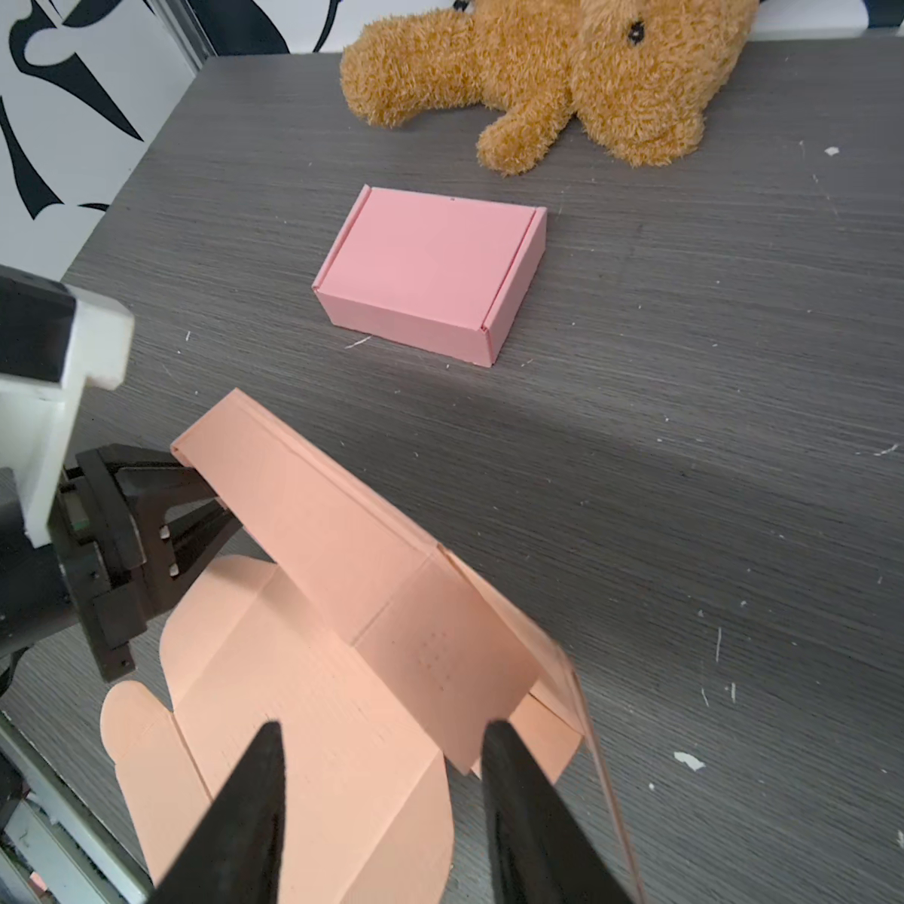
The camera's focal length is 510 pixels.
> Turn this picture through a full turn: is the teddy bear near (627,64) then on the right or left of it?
right
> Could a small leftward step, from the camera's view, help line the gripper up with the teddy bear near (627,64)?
no
